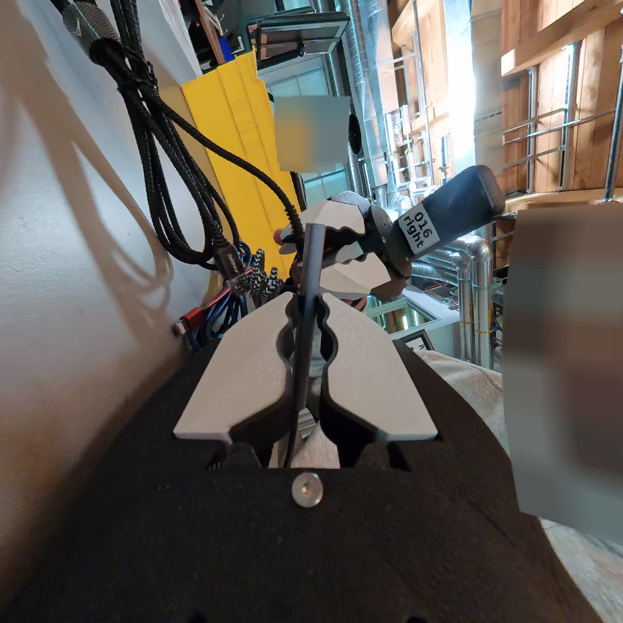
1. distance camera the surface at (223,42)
around 3050 millimetres
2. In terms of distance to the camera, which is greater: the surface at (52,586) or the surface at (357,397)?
the surface at (357,397)
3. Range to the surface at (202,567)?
around 41 millimetres
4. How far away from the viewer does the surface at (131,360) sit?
around 101 millimetres
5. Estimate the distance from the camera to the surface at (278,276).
around 426 millimetres
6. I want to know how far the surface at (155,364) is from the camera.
around 114 millimetres
